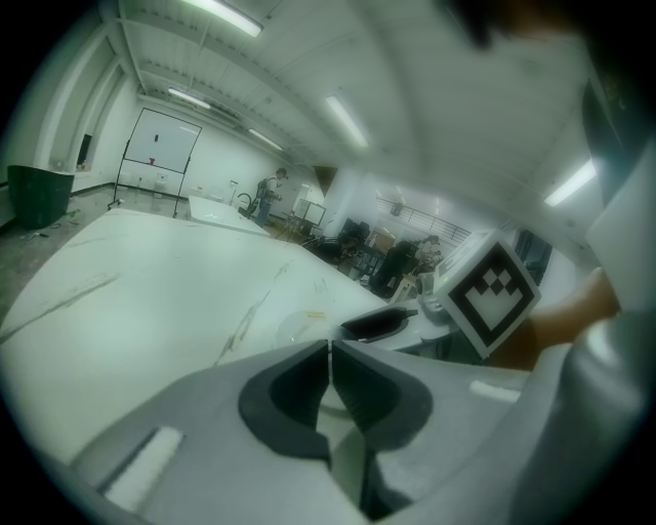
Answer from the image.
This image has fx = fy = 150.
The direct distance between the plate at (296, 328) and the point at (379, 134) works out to 136 in.
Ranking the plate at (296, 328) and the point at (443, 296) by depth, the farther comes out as the plate at (296, 328).
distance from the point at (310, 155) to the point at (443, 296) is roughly 213 in
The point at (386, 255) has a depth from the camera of 80 in.
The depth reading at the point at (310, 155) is 168 in.
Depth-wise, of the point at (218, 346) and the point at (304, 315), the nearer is the point at (218, 346).
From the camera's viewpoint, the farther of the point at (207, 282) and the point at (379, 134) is the point at (379, 134).
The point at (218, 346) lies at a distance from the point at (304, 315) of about 5 in.
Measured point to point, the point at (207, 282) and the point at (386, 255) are 82 in apart.
